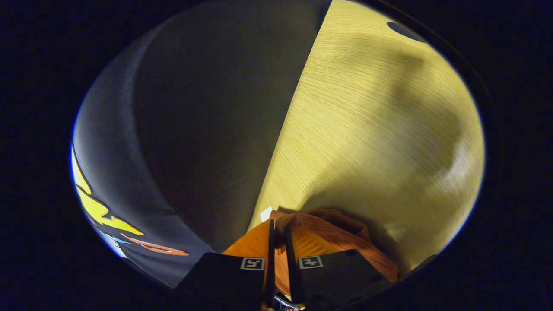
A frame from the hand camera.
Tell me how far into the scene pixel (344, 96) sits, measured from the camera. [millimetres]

128 millimetres

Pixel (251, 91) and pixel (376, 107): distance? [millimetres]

141 millimetres

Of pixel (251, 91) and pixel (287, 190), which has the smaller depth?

Pixel (251, 91)

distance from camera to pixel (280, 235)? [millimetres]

106 millimetres

